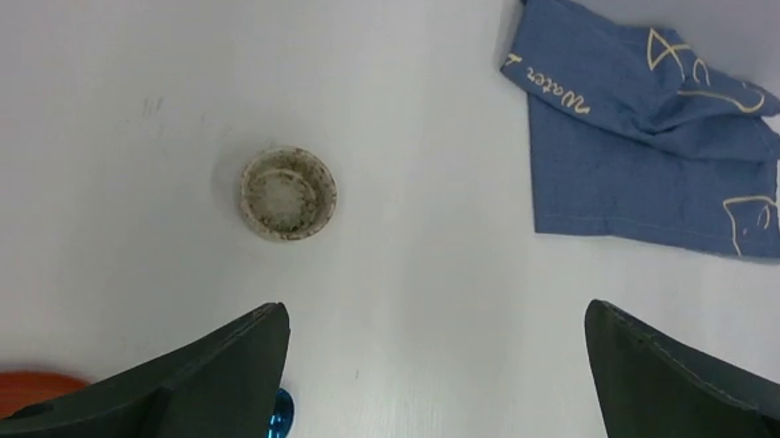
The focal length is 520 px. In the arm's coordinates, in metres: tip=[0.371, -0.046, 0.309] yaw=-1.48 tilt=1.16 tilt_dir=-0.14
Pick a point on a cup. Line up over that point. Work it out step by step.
Cup: pixel (288, 193)
Where the gripper would land: (271, 348)
Gap right in the image ≈ 0.004 m
Gap up in the image ≈ 0.122 m
Image right, in the arm's axes = (cos(yaw), sin(yaw)) = (cos(-1.48), sin(-1.48)) = (0.091, -0.996)
Image up, in the arm's axes = (-sin(yaw), cos(yaw)) = (0.996, 0.091)
Move = gap right · image right + gap up · image up = 0.004 · (0.091, -0.996) + 0.122 · (0.996, 0.091) = (0.122, 0.007) m
New position = tip + move = (0.371, -0.046) + (0.122, 0.007) = (0.493, -0.039) m
Distance to move = √(0.122² + 0.007²) = 0.122 m
Lined up already (within 0.02 m)? 0.122 ≥ 0.02, so no
